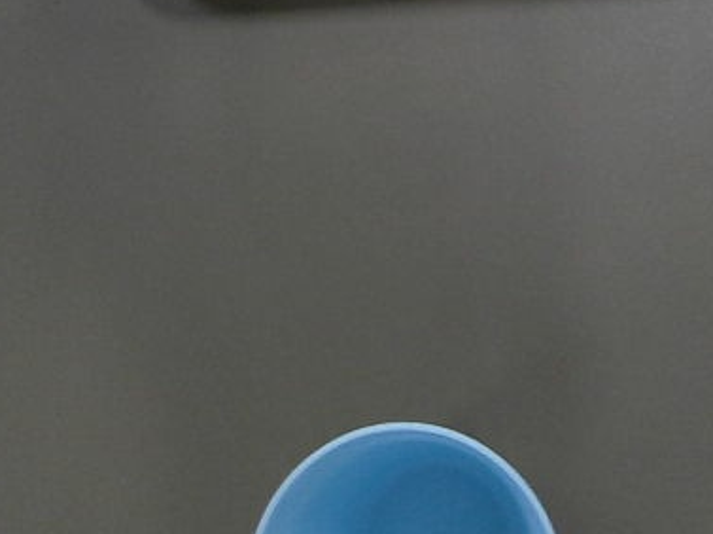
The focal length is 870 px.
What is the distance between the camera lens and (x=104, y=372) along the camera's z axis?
325mm

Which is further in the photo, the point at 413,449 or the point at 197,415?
the point at 197,415

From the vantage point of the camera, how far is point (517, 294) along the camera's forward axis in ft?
0.986

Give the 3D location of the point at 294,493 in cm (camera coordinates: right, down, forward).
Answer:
(-1.5, 5.7, 22.8)

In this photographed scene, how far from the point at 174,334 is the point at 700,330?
18.3cm

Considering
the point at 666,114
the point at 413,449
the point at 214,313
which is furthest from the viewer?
the point at 214,313

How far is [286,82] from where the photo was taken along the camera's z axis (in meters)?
0.329

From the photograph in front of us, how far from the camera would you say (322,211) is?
0.318m

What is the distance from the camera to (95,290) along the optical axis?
330 millimetres

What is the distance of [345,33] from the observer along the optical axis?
0.327m

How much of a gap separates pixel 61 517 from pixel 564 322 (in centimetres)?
18.6

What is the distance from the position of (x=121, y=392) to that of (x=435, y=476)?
0.117m

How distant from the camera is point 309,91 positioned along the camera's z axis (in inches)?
12.85

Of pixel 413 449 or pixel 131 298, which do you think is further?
pixel 131 298

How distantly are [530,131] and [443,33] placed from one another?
1.99 inches

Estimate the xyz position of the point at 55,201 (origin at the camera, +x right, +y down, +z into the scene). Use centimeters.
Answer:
(-11.2, -2.5, 33.9)

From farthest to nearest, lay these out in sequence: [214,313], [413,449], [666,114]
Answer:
[214,313] → [666,114] → [413,449]

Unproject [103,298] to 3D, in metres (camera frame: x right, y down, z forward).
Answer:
(-0.091, 0.011, 0.329)

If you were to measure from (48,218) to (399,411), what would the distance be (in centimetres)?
15.1

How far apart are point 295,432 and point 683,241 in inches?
5.84

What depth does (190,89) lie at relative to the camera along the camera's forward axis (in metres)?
0.335

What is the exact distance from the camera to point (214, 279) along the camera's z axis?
1.057 feet
